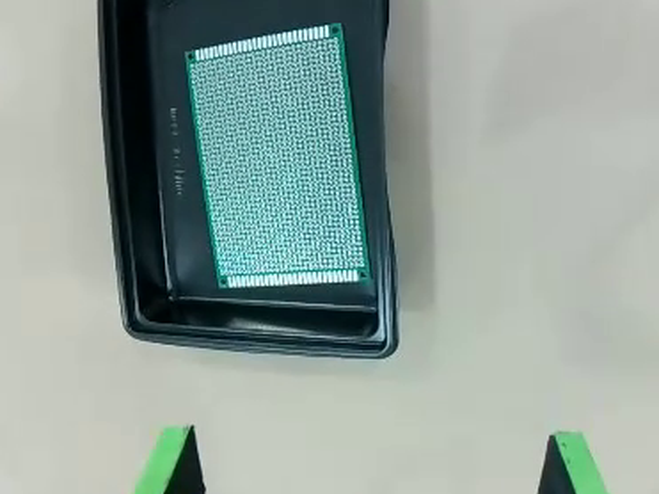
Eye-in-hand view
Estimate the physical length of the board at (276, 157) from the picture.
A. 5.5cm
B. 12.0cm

B

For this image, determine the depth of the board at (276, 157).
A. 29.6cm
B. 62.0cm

A

